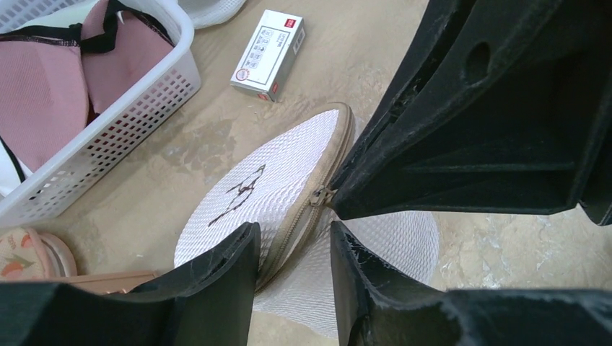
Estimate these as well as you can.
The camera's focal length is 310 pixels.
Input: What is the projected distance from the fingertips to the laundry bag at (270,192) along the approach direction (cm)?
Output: 1.6 cm.
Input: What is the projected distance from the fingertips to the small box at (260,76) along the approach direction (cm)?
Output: 26.3 cm.
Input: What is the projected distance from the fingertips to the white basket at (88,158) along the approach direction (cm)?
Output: 17.3 cm.
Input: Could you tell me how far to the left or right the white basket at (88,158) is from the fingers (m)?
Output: 0.251 m to the left.
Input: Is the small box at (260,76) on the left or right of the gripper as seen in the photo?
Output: Left.
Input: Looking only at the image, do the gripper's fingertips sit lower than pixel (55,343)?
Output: No.
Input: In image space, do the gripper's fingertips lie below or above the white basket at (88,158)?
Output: Below.
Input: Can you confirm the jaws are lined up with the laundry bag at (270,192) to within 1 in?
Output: Yes.
